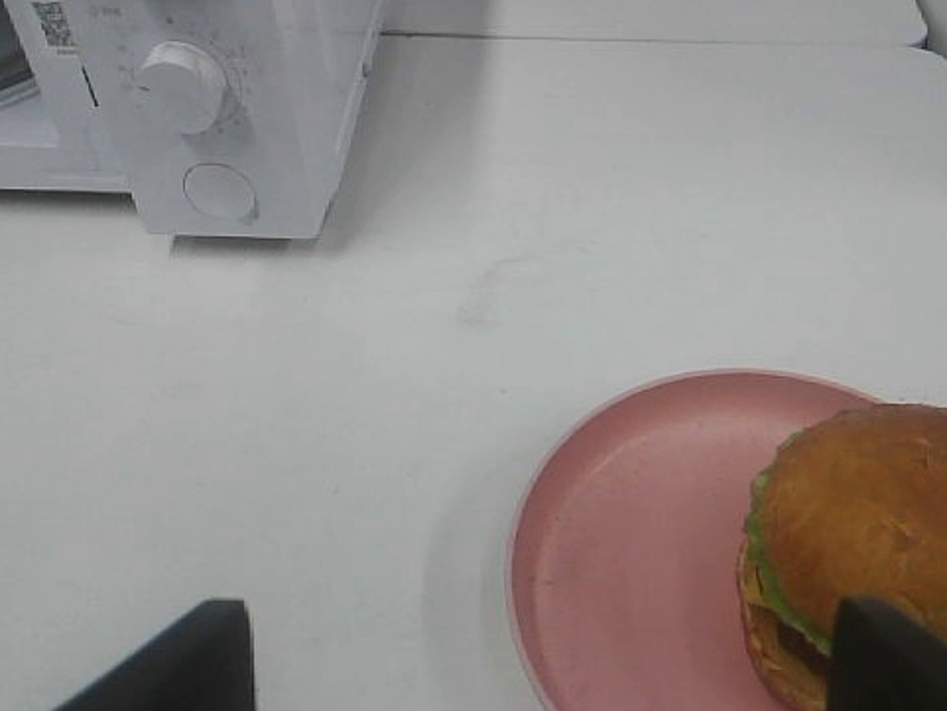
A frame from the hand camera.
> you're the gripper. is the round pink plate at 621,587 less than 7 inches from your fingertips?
Nope.
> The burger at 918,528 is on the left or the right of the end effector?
Right.
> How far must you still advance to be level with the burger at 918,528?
6.0 inches.
